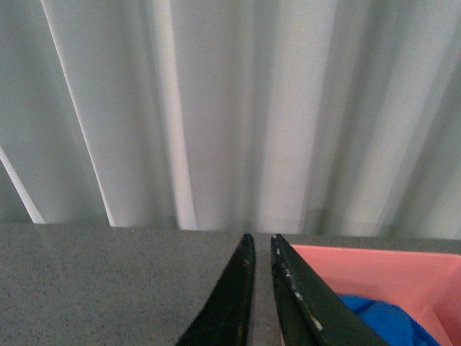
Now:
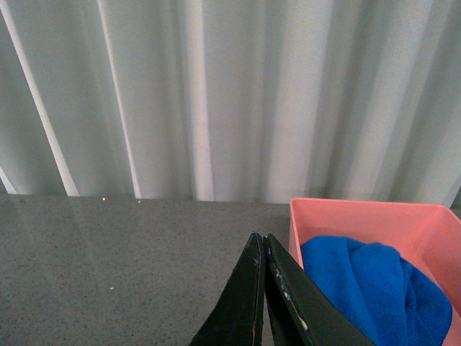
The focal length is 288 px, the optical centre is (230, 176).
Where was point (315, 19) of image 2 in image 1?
[314, 27]
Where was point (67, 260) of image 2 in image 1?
[18, 314]
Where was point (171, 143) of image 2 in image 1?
[146, 165]
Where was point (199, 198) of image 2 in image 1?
[180, 226]
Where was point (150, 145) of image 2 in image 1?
[122, 170]
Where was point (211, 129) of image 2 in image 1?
[190, 154]
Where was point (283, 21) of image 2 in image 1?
[274, 30]
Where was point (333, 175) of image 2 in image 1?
[333, 201]
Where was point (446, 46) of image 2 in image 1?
out of view
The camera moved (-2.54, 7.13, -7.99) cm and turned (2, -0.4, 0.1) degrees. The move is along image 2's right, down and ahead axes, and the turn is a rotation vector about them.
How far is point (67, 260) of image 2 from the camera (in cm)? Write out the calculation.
Same point in image 1: (18, 314)
Lens distortion: small
Corrected for the turn = (18, 314) rotated by (-2, 0.4, -0.1) degrees = (18, 326)
Disparity in y = 326 − 260 = 66 px
Pixels from centre = 326 − 176 = 150 px
Depth = (focal length × move down − pixels from centre × move ahead) ÷ disparity = (288 × 7.13 − 150 × (-7.99)) ÷ 66 = (2053.44 − (-1198.5)) ÷ 66 = 3251.94 ÷ 66 = 49.3 cm
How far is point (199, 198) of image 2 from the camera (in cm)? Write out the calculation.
Same point in image 1: (180, 226)
Lens distortion: small
Corrected for the turn = (180, 226) rotated by (-2, 0.4, -0.1) degrees = (182, 236)
Disparity in y = 236 − 198 = 38 px
Pixels from centre = 236 − 176 = 60 px
Depth = (focal length × move down − pixels from centre × move ahead) ÷ disparity = (288 × 7.13 − 60 × (-7.99)) ÷ 38 = (2053.44 − (-479.4)) ÷ 38 = 2532.84 ÷ 38 = 66.7 cm
